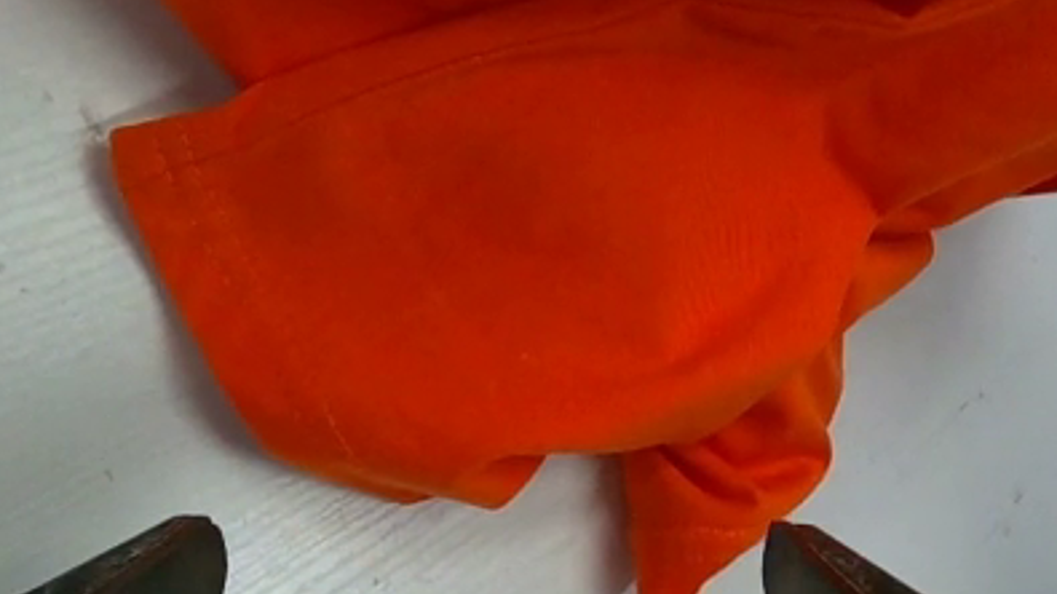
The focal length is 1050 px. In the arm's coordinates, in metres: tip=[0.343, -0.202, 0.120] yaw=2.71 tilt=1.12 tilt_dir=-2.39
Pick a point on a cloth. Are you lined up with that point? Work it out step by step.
Cloth: pixel (632, 70)
Where the gripper would land if it went straight down: (225, 540)
Error right in the image ~ 0.069 m
Error up in the image ~ 0.104 m
Image right, in the arm's axes = (cos(yaw), sin(yaw)) = (cos(2.71), sin(2.71)) = (-0.908, 0.418)
Image up, in the arm's axes = (-sin(yaw), cos(yaw)) = (-0.418, -0.908)
Move = error right * image right + error up * image up = 0.069 * (-0.908, 0.418) + 0.104 * (-0.418, -0.908) = (-0.106, -0.066) m
Target = tip + move = (0.343, -0.202) + (-0.106, -0.066) = (0.237, -0.268) m
Distance to move = sqrt((-0.106)**2 + (-0.066)**2) = 0.125 m
Lined up (within 0.02 m)? 0.125 >= 0.02, so no
